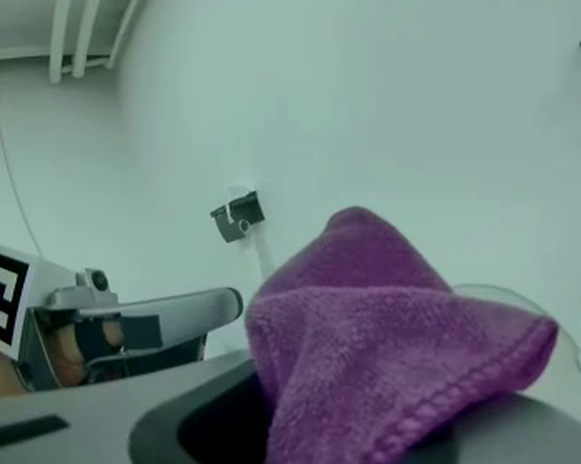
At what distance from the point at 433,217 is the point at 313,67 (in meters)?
0.498

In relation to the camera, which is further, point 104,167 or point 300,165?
point 104,167

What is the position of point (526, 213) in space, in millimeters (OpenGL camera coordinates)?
(477, 34, -395)

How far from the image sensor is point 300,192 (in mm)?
758

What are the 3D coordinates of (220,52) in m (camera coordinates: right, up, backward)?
(-0.266, 0.676, -0.807)

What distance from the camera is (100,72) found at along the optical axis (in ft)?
4.894

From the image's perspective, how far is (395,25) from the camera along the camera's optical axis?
0.448 meters

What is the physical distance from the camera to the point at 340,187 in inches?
26.18

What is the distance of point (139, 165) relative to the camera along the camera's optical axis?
153.5 centimetres

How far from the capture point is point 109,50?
137.4 centimetres

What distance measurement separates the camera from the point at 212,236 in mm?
1161

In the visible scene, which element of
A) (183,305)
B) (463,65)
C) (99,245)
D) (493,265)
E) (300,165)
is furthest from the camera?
(99,245)

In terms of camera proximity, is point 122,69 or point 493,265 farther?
point 122,69

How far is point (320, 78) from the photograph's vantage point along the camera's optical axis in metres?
0.605

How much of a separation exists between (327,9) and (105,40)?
185.5 centimetres

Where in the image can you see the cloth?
(375, 358)

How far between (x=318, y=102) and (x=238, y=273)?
779 mm

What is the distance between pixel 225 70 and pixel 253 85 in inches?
6.94
